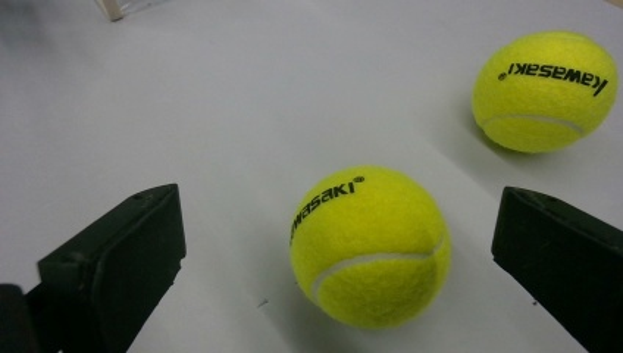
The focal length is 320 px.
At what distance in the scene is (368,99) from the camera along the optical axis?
225 mm

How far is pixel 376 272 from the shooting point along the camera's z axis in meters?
0.107

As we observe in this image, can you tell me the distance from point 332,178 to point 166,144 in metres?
0.128

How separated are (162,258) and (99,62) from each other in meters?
0.235

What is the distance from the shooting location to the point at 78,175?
0.193 meters

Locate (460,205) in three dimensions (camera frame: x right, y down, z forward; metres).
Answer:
(0.087, 0.017, 0.184)

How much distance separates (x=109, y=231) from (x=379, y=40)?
0.248 meters

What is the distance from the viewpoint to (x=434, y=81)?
23.4 centimetres

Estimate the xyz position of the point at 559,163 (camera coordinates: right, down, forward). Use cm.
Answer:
(15.6, -0.8, 19.9)

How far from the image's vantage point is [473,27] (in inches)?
10.51

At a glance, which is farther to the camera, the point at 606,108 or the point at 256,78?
the point at 256,78

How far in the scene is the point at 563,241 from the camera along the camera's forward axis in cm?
7.0

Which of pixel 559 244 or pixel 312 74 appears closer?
pixel 559 244

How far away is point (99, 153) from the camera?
0.659ft

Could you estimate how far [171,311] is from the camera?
0.155 m

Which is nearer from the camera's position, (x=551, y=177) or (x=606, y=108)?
(x=606, y=108)

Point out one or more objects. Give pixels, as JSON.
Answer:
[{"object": "clear bag", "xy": [122, 8]}]

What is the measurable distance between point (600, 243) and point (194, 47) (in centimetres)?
26.7
